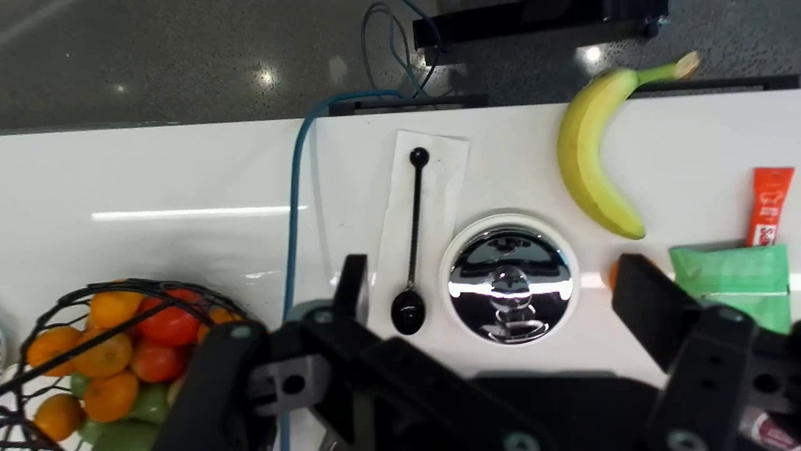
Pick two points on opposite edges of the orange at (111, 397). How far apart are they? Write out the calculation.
Actual size ≈ 4.7 cm
Opposite edges: (106, 377), (118, 419)
Apparent size = sqrt((118 - 106)^2 + (419 - 377)^2) = 44 px
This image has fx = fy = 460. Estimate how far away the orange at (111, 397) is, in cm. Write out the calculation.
Distance from the camera = focal length * actual size / apparent size = 460 * 4.7 / 44 = 49.1 cm
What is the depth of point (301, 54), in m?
1.338
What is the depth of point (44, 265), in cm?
60.5
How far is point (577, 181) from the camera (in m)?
0.448
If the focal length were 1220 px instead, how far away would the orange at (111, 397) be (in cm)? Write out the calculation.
Distance from the camera = focal length * actual size / apparent size = 1220 * 4.7 / 44 = 130.3 cm
